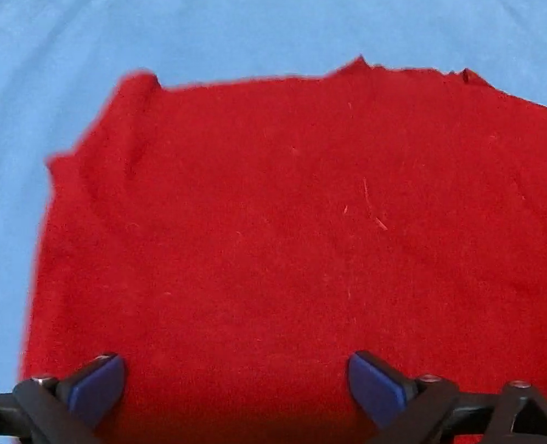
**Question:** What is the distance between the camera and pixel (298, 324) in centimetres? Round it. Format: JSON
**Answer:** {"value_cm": 15}

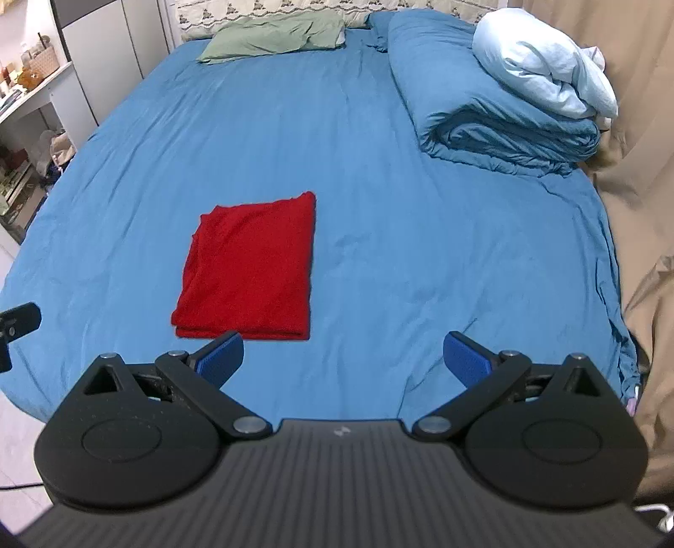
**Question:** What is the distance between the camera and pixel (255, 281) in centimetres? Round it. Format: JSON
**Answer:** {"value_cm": 51}

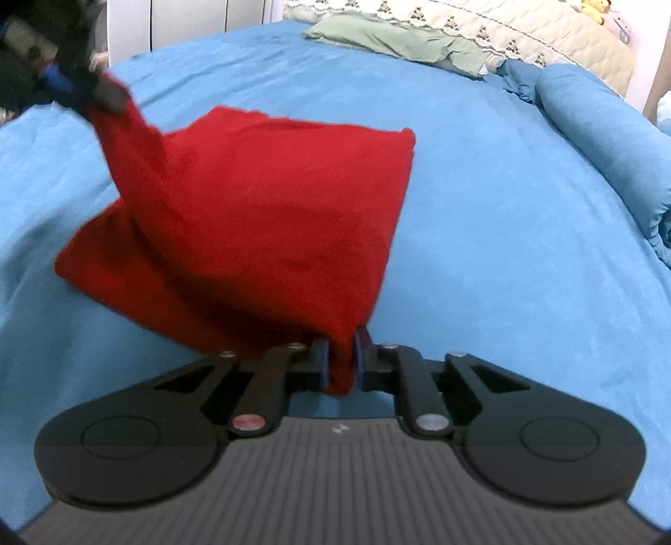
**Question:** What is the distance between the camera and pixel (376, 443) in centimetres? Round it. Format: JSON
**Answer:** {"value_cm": 5}

